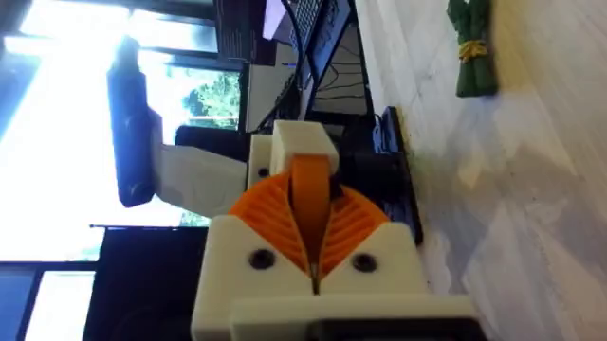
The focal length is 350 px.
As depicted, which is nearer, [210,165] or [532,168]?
[532,168]

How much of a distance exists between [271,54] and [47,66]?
2.071m

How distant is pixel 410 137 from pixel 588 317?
0.270 m

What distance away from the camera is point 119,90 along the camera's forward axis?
0.888 feet

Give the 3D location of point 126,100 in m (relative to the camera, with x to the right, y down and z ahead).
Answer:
(-0.143, -0.051, 0.275)

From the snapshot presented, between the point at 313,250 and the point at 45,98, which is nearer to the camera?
the point at 313,250

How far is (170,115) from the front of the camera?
10.769ft

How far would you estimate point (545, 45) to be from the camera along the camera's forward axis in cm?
23.8

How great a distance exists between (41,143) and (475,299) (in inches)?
126.83

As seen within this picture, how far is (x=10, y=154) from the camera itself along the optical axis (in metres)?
2.562

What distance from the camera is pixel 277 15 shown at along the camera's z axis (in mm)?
1819

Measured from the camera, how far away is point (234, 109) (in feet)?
11.168

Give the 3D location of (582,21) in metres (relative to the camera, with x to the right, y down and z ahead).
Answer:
(0.168, -0.088, 0.211)

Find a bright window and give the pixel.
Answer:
[85, 113]

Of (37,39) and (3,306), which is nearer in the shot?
(3,306)

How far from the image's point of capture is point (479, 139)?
302 millimetres

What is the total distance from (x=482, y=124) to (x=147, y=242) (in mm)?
2165

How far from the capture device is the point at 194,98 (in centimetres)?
338.5
